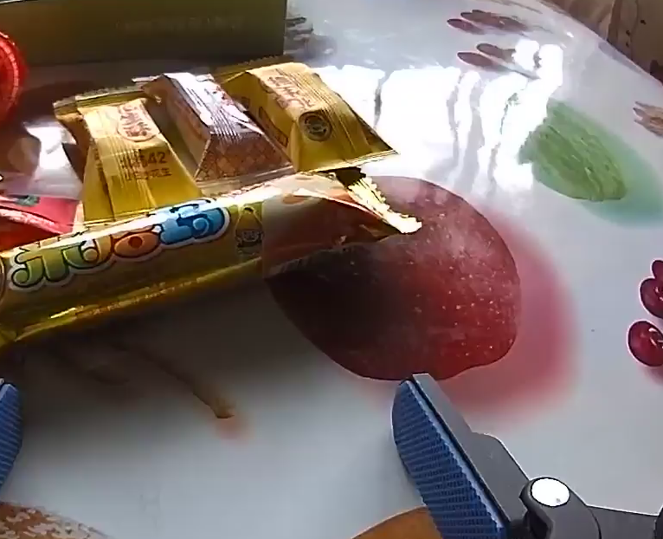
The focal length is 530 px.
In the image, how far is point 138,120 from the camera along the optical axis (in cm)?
16.2

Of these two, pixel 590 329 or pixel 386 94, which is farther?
pixel 386 94

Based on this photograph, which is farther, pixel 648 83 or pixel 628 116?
pixel 648 83

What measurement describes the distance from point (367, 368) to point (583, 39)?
347 mm

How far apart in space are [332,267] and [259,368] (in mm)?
42

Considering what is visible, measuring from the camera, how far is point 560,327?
156 mm

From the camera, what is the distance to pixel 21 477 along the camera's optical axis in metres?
0.099

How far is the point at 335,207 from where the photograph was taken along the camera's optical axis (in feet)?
0.468

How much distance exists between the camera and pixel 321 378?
133mm

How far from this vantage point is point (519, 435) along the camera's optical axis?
130mm

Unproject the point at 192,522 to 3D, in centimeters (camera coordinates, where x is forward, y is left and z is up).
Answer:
(10.2, 2.7, -5.4)

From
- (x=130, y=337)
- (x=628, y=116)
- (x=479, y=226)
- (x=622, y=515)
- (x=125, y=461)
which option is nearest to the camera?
(x=622, y=515)

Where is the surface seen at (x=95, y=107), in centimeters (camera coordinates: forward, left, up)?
(18.3, 8.9, 6.2)

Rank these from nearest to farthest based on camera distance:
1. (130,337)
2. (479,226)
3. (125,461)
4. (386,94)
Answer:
(125,461)
(130,337)
(479,226)
(386,94)

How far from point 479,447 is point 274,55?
21.5cm

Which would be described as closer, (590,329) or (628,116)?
(590,329)

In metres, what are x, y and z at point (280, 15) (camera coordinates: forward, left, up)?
(0.233, 0.020, 0.120)

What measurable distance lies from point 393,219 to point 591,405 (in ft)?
0.265

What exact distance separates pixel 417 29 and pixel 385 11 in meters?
0.028

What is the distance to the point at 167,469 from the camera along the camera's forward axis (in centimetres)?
10.9

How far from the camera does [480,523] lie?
0.079 metres

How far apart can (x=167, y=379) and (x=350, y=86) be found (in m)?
0.166

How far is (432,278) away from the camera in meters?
0.162
